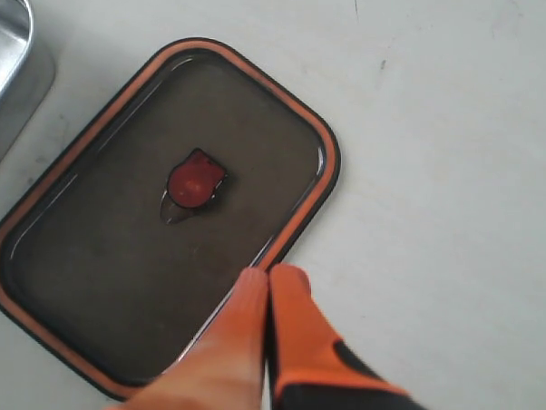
Prompt: Where in the image do you see a dark lid, and how far from the camera (in centimetres)? If it isn't there, say can't see it.
Response: [103, 282], 29.4 cm

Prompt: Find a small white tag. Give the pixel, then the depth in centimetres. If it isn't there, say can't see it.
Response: can't see it

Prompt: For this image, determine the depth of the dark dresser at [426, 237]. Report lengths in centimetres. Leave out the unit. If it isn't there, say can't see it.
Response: can't see it

Prompt: Is the gap between the camera and pixel [98, 142] smaller than 10 cm? Write 1 for yes and 0 for no.
Response: 0

